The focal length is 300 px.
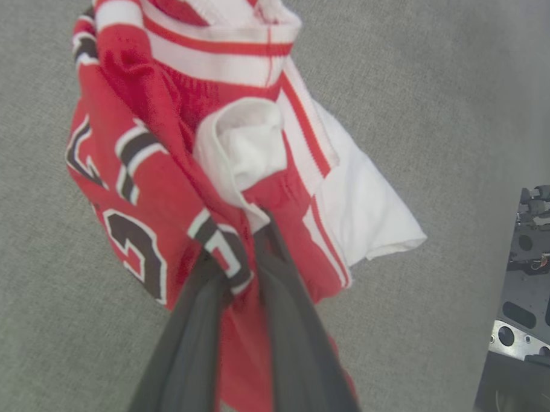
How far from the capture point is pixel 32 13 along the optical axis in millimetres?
198

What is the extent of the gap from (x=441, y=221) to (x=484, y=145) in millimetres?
83

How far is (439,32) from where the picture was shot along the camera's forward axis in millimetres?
253

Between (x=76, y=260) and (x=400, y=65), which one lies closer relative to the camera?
(x=76, y=260)

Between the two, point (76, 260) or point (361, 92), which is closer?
point (76, 260)

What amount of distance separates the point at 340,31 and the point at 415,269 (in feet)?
0.615

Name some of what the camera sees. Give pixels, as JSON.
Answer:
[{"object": "garment", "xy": [145, 187]}]

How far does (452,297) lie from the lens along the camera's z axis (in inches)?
8.24

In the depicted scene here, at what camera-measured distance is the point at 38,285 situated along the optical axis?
15.5 centimetres

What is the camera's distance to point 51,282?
0.514ft

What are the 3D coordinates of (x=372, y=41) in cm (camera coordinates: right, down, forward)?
(7.8, -13.1, 23.4)

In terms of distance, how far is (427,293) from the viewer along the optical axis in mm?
204

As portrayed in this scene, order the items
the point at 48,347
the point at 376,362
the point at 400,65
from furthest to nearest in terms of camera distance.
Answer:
the point at 400,65
the point at 376,362
the point at 48,347

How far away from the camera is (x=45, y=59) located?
189mm

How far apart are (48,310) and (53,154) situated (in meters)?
0.093

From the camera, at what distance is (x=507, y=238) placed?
0.761ft

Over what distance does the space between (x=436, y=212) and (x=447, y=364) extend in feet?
0.334

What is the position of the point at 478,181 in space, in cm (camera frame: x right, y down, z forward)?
(15.8, -1.9, 23.3)
